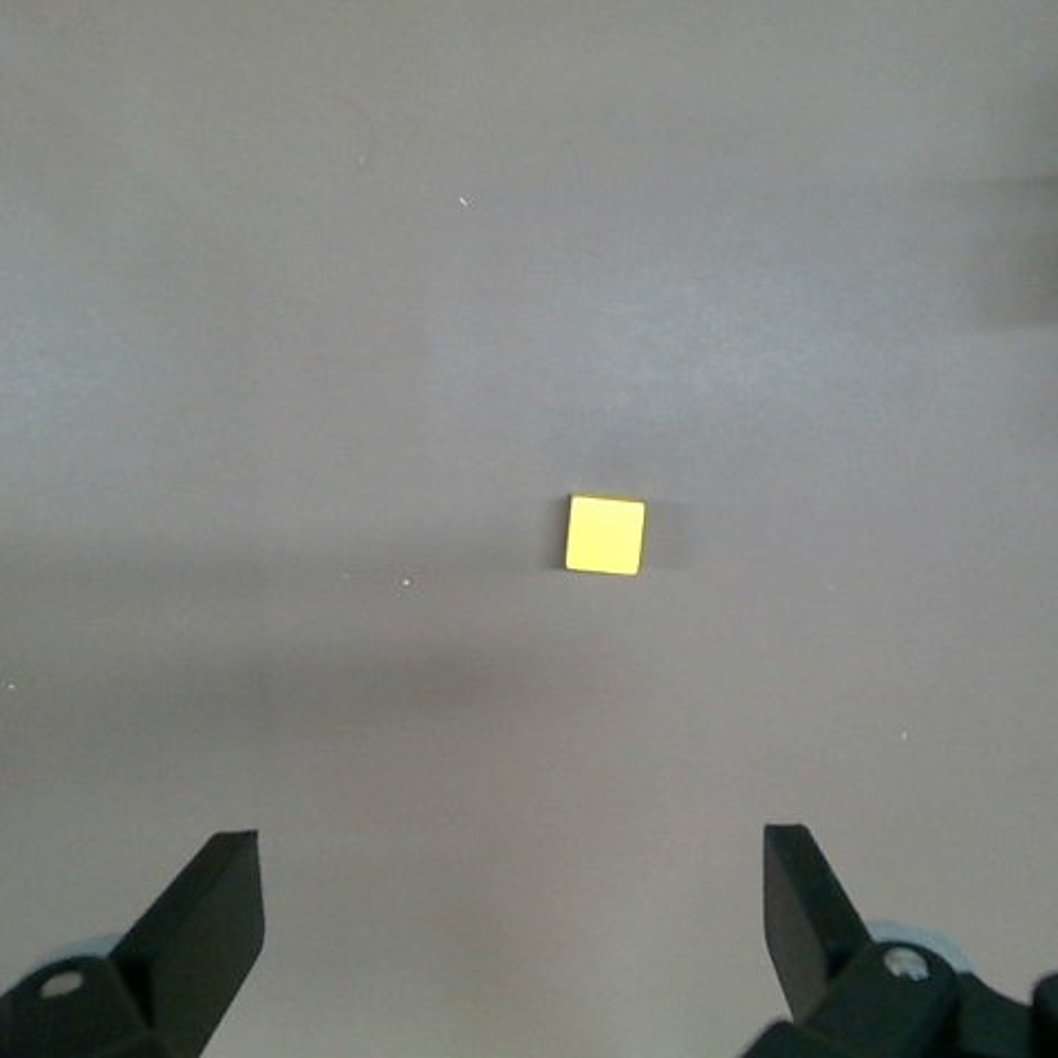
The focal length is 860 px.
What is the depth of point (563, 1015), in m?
0.669
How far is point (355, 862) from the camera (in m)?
0.655
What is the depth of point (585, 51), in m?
0.582
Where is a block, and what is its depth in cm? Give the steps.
Position in the image: (607, 536)
Endpoints: (601, 574), (608, 499)
Size in pixels = √((608 − 601)² + (574 − 499)²) = 75 px
Physical size ≈ 5.1 cm
Distance from the camera = focal length × physical size ÷ size in pixels = 860 × 5.1 ÷ 75 = 58.5 cm
